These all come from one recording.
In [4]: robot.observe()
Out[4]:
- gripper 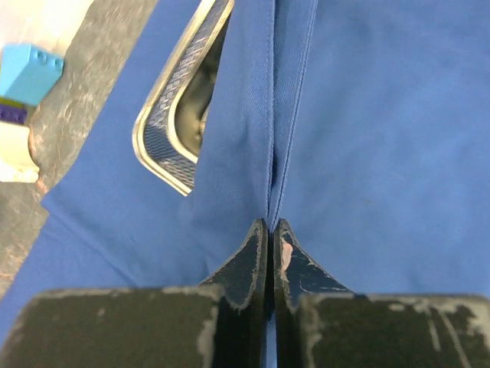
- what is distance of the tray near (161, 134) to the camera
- roughly 9.6 in
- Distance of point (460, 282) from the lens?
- roughly 7.3 in
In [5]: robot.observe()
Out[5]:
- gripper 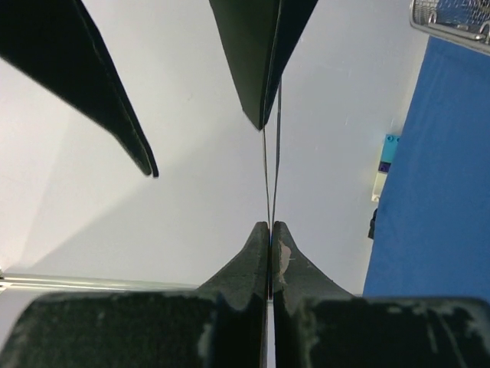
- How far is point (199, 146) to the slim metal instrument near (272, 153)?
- roughly 5.7 in
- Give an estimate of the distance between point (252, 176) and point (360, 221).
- roughly 10.1 in
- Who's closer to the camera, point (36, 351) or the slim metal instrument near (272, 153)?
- point (36, 351)
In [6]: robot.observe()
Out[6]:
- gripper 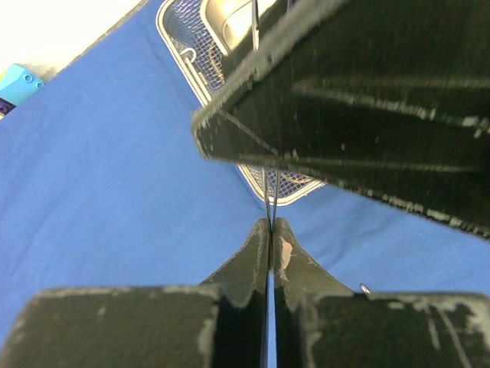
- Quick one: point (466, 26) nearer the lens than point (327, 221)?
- yep
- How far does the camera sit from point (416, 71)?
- roughly 2.2 in
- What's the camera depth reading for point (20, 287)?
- roughly 17.6 in
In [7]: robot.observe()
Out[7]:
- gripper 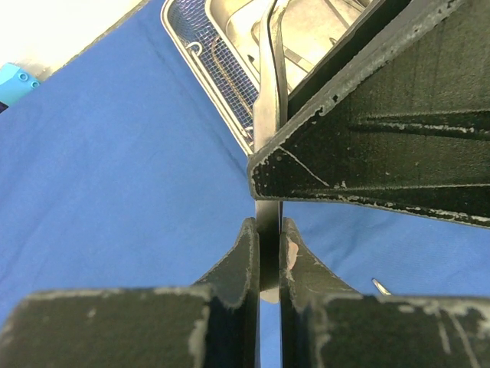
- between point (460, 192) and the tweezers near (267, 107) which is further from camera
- the tweezers near (267, 107)
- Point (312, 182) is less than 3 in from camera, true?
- nope
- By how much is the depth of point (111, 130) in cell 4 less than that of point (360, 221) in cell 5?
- 14.9 in
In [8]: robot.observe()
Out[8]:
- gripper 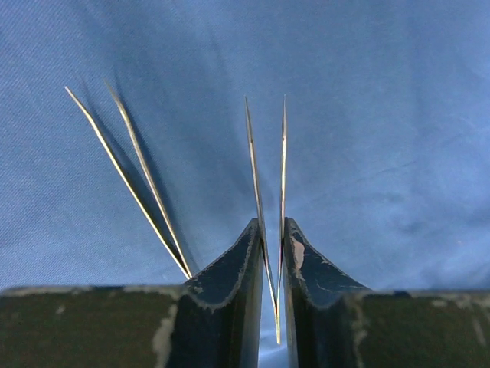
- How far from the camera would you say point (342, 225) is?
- roughly 7.0 in
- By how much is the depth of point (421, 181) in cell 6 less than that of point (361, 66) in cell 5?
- 19.0 in
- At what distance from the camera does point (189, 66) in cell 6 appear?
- roughly 13.1 in
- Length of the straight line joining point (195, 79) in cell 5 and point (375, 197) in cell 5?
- roughly 15.9 in
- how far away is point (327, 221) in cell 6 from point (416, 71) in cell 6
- roughly 11.6 in
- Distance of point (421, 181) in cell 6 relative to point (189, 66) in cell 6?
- roughly 11.9 in
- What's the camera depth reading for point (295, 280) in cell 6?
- roughly 3.1 in
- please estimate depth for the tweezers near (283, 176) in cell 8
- roughly 6.1 in
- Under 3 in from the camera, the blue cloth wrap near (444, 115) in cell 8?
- nope
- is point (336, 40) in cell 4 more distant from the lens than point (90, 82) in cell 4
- nope
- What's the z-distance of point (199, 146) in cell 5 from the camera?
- roughly 26.0 in
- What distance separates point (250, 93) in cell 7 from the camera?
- roughly 12.9 in
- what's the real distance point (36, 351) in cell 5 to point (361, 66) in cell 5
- roughly 23.7 in
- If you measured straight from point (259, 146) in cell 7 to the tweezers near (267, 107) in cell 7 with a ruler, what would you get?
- roughly 0.5 in
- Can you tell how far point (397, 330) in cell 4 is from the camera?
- roughly 1.2 in
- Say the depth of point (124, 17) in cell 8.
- roughly 4.4 in
